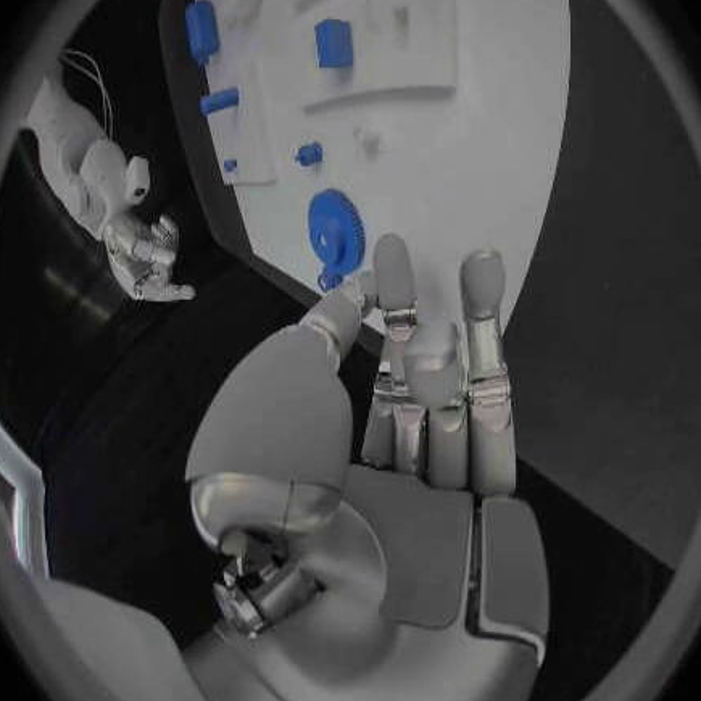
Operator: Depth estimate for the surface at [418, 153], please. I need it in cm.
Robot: Estimated at 10.5 cm.
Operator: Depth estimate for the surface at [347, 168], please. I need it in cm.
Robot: Estimated at 14.2 cm.
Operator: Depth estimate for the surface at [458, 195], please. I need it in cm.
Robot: Estimated at 10.4 cm.
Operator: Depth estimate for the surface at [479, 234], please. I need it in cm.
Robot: Estimated at 10.9 cm.
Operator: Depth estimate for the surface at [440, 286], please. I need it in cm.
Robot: Estimated at 14.8 cm.
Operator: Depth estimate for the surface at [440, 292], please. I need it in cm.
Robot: Estimated at 15.1 cm.
